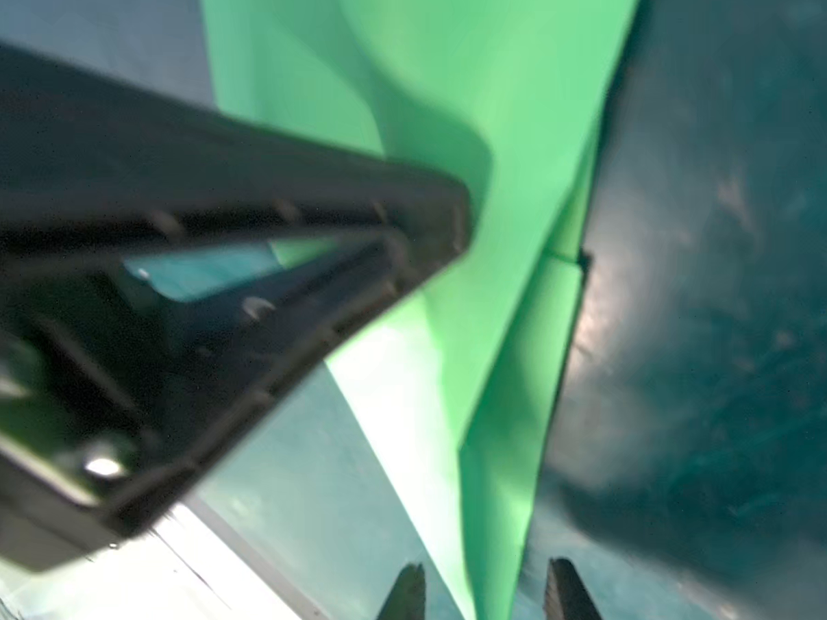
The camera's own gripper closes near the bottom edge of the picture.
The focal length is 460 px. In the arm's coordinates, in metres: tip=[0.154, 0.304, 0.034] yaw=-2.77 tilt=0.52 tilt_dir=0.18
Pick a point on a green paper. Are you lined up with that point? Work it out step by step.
Green paper: at (430, 56)
Going straight down, the gripper lands at: (513, 518)
Offset right in the picture ~ -0.020 m
Offset up in the picture ~ 0.095 m
Picture right, in the arm's axes = (cos(yaw), sin(yaw)) = (cos(-2.77), sin(-2.77)) = (-0.932, -0.363)
Picture up, in the arm's axes = (-sin(yaw), cos(yaw)) = (0.363, -0.932)
Move = offset right * picture right + offset up * picture up = -0.020 * (-0.932, -0.363) + 0.095 * (0.363, -0.932) = (0.053, -0.081) m
Goal = tip + move = (0.154, 0.304) + (0.053, -0.081) = (0.207, 0.223) m
Length of the move = sqrt(0.053**2 + (-0.081)**2) = 0.097 m
Lined up (within 0.02 m)? 0.097 >= 0.02, so no
